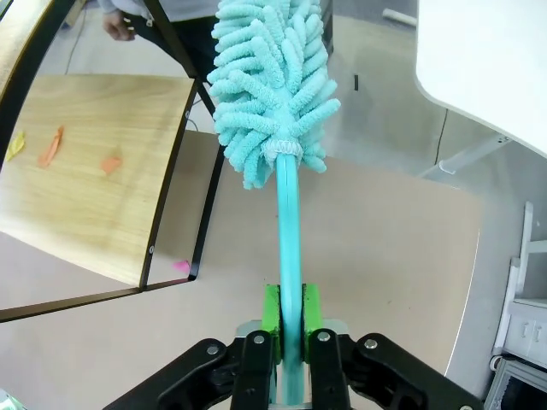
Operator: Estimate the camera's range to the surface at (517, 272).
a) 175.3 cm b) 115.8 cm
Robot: b) 115.8 cm
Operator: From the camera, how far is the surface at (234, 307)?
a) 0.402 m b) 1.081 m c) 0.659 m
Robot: a) 0.402 m
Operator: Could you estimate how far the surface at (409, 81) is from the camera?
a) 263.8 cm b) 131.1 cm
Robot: b) 131.1 cm
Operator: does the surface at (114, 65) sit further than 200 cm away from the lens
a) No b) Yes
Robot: a) No
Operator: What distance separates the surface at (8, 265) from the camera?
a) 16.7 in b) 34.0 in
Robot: a) 16.7 in
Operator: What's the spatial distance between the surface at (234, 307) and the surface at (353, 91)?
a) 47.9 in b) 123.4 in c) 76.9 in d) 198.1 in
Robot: a) 47.9 in
